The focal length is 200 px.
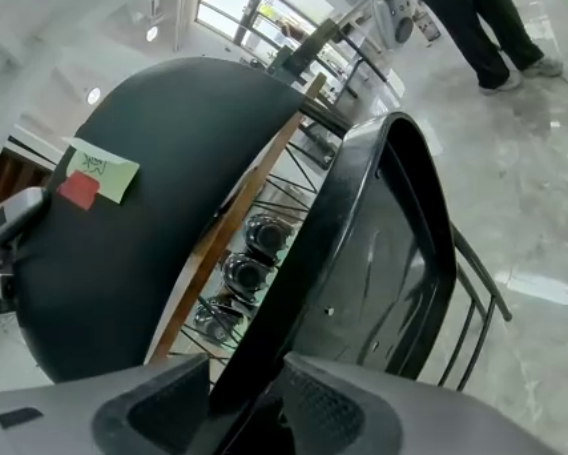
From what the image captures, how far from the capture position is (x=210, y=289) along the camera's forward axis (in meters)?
1.548

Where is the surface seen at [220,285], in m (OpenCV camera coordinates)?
(-0.500, 0.456, 1.481)

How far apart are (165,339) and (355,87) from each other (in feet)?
9.921

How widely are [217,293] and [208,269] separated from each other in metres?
1.246

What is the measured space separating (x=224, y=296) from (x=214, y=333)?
0.308 metres

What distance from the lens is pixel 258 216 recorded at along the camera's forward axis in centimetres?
141.8

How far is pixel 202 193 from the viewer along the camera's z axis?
12.57 inches

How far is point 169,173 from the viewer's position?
0.294 metres

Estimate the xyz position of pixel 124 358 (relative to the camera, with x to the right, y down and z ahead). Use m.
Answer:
(-0.272, 0.226, 0.232)

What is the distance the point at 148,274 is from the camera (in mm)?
277

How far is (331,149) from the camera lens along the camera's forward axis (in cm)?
183.6

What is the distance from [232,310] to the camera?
1314mm

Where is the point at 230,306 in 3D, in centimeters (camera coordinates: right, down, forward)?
(-38.1, 58.1, 135.6)

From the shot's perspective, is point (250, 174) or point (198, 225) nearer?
point (198, 225)

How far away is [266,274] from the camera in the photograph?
1.342 m

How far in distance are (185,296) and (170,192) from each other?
186 millimetres

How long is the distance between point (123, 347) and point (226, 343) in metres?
1.157

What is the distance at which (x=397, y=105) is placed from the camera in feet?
5.101

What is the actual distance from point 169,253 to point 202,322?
1153 mm
